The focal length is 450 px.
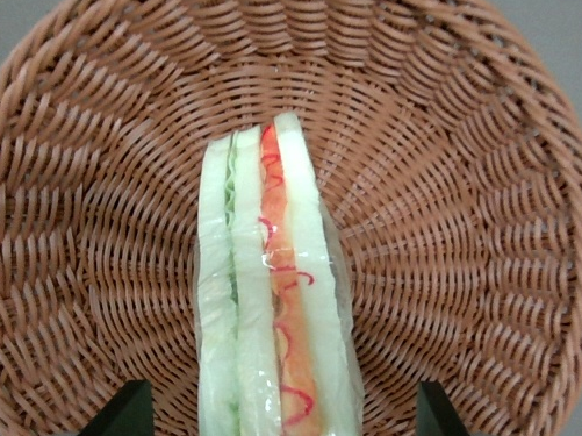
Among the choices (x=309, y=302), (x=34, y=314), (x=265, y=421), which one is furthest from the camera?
(x=34, y=314)

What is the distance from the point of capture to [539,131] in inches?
7.17

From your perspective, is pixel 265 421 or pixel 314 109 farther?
pixel 314 109

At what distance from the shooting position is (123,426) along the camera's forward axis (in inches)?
5.04

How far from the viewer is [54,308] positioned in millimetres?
237

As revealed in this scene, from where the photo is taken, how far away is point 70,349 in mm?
241

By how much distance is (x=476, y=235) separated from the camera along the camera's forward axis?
233 millimetres

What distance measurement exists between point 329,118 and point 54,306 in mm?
171

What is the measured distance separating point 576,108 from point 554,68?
2.5 centimetres

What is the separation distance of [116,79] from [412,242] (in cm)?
16.2

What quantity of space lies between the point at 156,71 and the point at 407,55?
0.386ft

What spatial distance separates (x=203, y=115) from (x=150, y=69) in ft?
0.103

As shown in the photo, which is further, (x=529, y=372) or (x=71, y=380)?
(x=71, y=380)

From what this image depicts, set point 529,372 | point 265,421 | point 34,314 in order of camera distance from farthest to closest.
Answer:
point 34,314, point 529,372, point 265,421

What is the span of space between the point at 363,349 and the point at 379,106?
12.8cm

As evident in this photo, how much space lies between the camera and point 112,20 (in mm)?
195

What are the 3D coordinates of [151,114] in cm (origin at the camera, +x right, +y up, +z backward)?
(-7.0, 5.2, -23.4)

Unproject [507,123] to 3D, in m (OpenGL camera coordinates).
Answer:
(0.095, 0.042, -0.195)

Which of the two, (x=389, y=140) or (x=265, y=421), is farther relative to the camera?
(x=389, y=140)

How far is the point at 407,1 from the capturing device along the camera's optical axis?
0.596 feet

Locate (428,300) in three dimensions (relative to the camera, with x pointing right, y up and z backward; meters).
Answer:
(0.073, -0.044, -0.232)

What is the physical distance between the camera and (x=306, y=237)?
0.514ft

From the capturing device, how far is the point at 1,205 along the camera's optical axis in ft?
0.693
